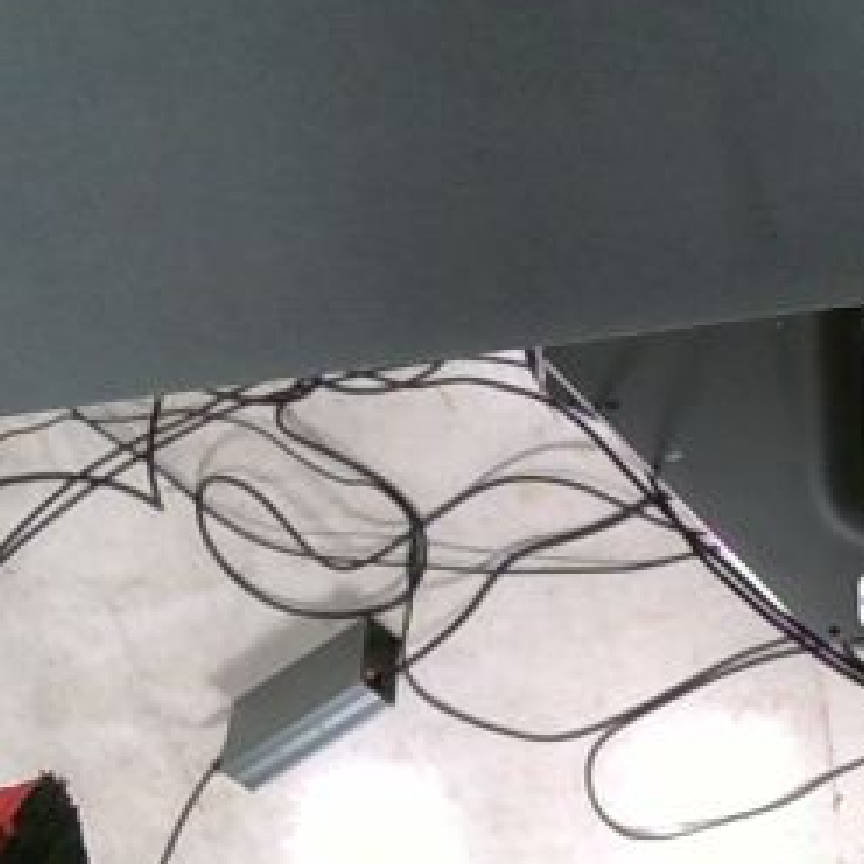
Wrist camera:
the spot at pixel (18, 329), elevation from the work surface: 0 mm
